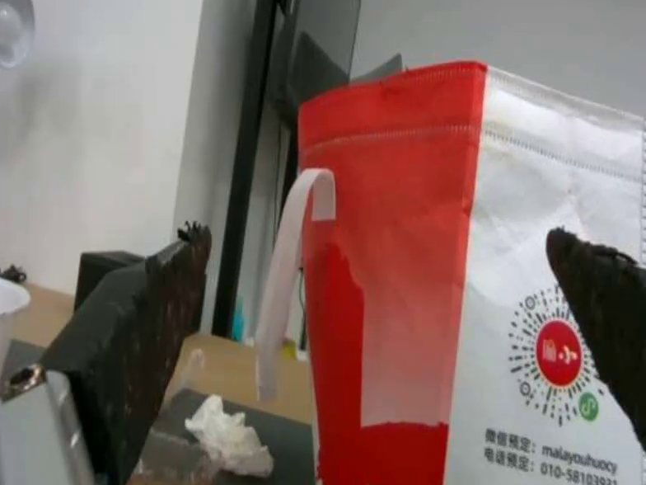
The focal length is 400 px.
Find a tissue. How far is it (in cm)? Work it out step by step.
Location: (231, 444)
Edges: (211, 458), (249, 427)
Apparent size = √((249 - 211)² + (458 - 427)²) = 49 px
Real size ≈ 5.4 cm
Distance = focal length × real size / apparent size = 400 × 5.4 / 49 = 44.1 cm
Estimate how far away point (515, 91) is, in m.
0.199
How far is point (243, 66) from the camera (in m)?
1.106
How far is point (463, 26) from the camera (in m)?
2.140
